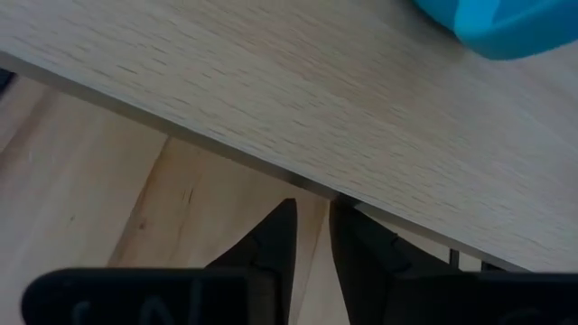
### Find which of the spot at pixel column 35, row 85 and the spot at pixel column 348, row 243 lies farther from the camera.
the spot at pixel column 35, row 85

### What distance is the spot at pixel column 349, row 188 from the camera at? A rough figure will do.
about 9 cm

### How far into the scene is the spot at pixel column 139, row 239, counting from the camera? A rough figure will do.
about 20 cm

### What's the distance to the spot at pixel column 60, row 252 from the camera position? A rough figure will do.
about 18 cm

